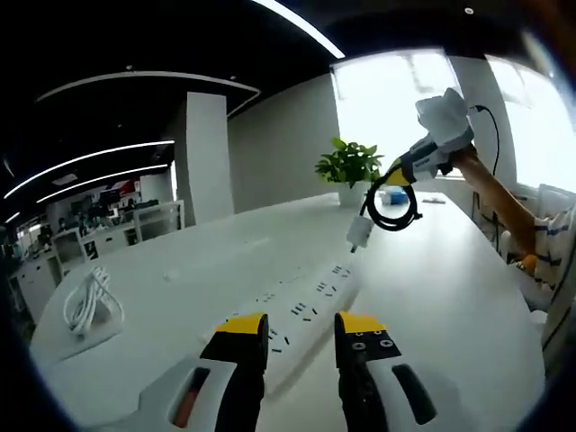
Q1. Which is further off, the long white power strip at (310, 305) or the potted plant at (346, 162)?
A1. the potted plant

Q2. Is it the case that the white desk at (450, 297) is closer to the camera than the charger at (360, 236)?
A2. yep

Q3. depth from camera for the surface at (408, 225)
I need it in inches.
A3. 11.8 inches

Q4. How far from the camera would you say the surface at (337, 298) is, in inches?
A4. 7.8 inches

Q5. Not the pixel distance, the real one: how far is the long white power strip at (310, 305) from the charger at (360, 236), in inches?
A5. 6.8 inches

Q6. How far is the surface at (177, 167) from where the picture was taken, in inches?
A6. 99.0 inches

